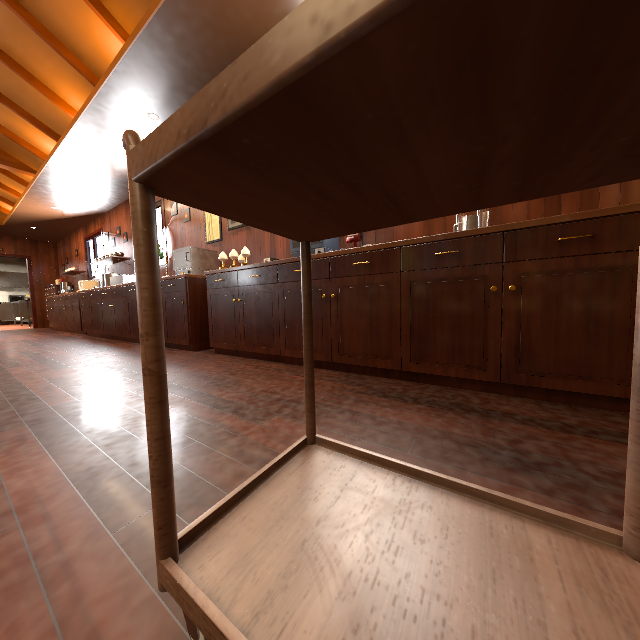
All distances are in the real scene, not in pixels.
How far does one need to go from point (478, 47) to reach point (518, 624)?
0.58 metres

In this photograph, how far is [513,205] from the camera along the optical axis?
166.5cm

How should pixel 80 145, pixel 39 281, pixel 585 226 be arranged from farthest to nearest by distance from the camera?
pixel 39 281 > pixel 80 145 > pixel 585 226

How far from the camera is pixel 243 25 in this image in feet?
6.23

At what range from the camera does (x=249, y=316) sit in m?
2.31

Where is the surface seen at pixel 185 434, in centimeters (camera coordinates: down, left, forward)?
(47.1, 55.3, 100.9)

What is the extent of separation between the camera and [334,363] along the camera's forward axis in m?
1.91

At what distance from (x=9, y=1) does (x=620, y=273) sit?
483.1 cm

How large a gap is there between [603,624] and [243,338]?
2351 mm

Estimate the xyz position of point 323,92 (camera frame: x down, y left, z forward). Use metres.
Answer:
(-0.182, -0.003, 0.196)

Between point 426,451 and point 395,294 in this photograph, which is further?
point 395,294

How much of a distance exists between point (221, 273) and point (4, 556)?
221.8cm

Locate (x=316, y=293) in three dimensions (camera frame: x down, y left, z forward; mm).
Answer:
(-203, 27, 1883)

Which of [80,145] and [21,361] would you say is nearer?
[21,361]

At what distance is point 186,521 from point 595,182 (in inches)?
40.79

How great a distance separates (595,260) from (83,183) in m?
6.47

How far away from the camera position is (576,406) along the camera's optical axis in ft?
3.86

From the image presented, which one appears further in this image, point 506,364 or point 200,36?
point 200,36

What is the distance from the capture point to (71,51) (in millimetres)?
2440

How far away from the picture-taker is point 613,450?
0.83m

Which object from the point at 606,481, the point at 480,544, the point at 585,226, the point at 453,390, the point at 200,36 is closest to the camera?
the point at 480,544

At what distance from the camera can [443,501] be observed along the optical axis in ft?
1.59

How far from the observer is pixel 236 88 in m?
0.21
